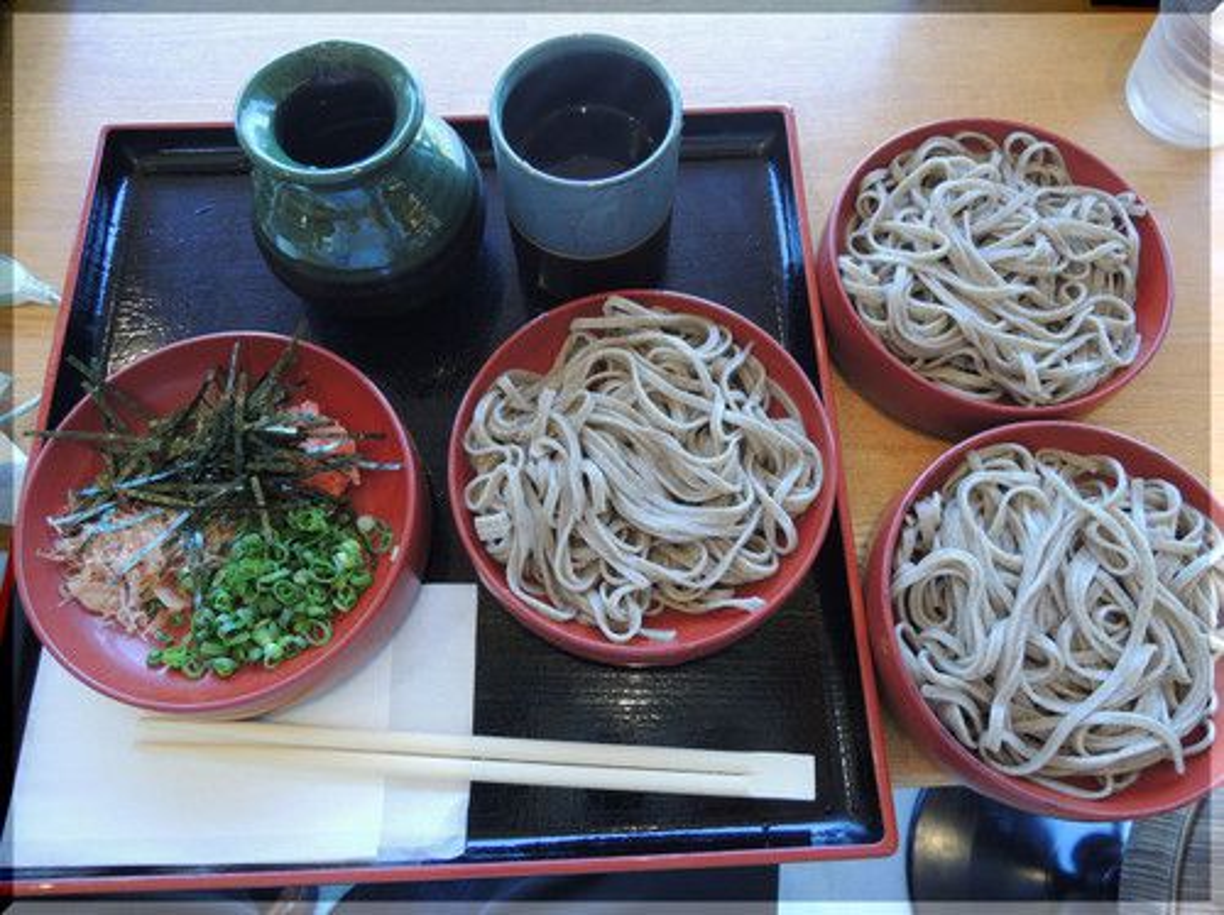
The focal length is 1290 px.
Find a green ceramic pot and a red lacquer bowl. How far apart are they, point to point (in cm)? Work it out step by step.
Green ceramic pot: at (356, 179), depth: about 37.7 cm
Red lacquer bowl: at (130, 651), depth: about 39.3 cm
Gap across the image: about 15.7 cm
Depth gap = 39.3 - 37.7 = 1.6 cm
Straight-line distance = sqrt(gap across the image^2 + depth gap^2) = sqrt(15.7^2 + 1.6^2) = 15.8 cm
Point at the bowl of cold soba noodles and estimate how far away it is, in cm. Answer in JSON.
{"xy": [640, 478], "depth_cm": 41.4}
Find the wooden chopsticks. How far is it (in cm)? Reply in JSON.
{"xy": [495, 757], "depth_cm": 39.2}
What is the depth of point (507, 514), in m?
0.399
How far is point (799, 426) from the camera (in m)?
0.418
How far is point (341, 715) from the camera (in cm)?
40.1
